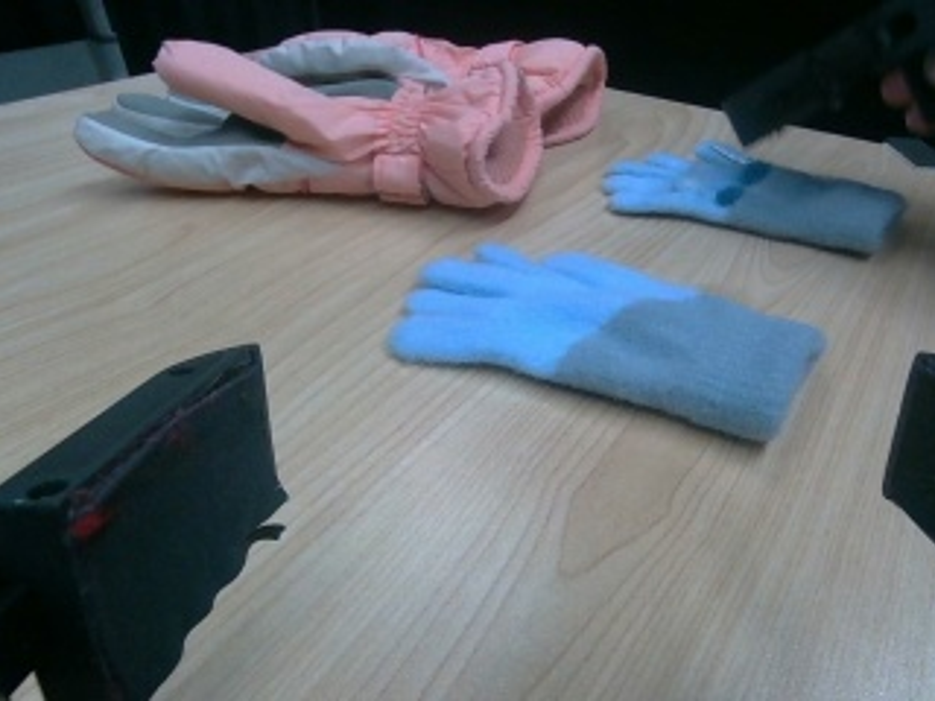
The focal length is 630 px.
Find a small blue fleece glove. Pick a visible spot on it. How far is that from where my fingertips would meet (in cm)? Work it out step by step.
Where the fingertips would meet: pixel (577, 387), depth ≈ 11.2 cm
Small blue fleece glove: pixel (568, 319), depth ≈ 20.3 cm
Forward = object depth − fingertip depth = 20.3 − 11.2 = 9.1 cm
Right of the fingertips ≈ 0.6 cm
Down from the fingertips ≈ -1.6 cm
Straight-line distance = √(forward² + right² + down²) = √(9.1² + 0.6² + (-1.6)²) = 9.3 cm
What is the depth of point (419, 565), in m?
0.145
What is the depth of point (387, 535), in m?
0.151
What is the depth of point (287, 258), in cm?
25.5
